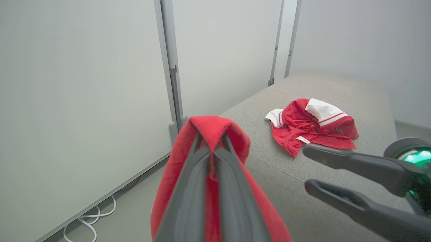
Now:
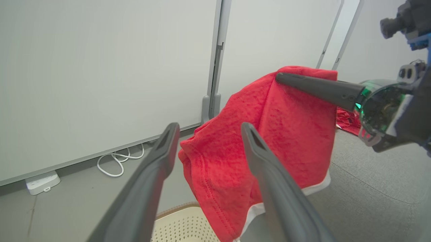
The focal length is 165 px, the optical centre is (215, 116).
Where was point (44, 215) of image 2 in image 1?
out of view
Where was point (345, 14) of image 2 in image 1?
[288, 10]
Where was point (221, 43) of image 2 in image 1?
[173, 66]
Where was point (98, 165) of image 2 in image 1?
[65, 236]
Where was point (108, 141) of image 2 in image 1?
[68, 208]
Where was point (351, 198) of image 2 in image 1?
[337, 219]
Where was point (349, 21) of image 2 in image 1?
[293, 16]
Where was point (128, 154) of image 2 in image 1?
[98, 212]
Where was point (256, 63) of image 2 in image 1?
[216, 75]
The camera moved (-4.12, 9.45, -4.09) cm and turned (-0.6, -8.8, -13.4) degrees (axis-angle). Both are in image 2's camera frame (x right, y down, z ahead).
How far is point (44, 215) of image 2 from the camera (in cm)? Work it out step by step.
Match in image 1: out of view, so can't triangulate
Estimated depth ~ 49.0 cm
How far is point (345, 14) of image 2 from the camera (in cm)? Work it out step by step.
Match in image 1: (288, 10)
Lens distortion: too large to triangulate
Estimated depth ~ 119.6 cm
